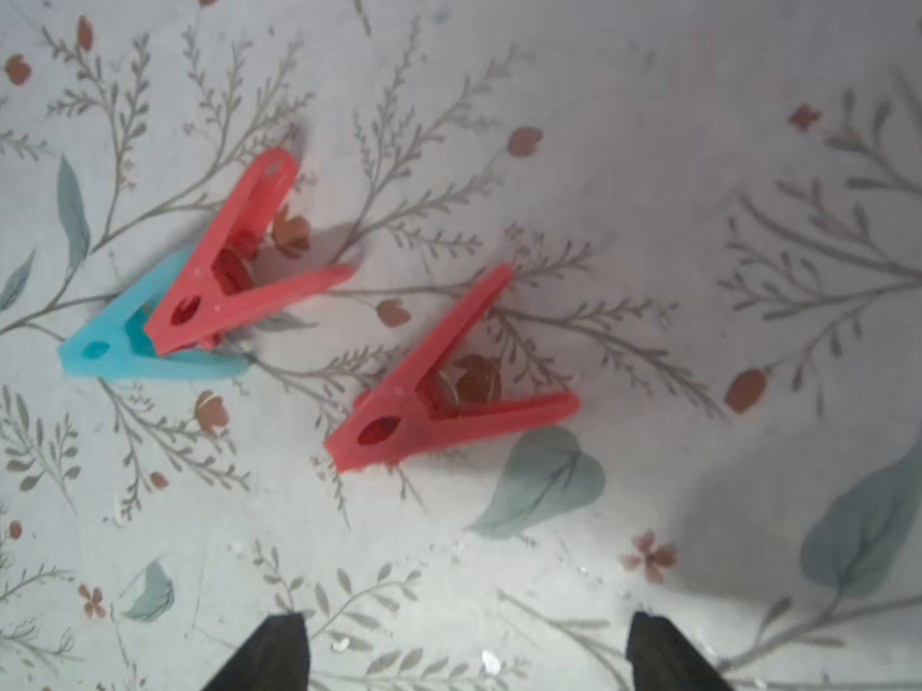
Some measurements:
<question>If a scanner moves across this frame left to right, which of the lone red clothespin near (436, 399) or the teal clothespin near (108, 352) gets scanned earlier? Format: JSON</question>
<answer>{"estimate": "the teal clothespin"}</answer>
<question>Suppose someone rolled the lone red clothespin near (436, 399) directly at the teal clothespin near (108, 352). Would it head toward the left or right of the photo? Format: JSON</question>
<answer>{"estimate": "left"}</answer>
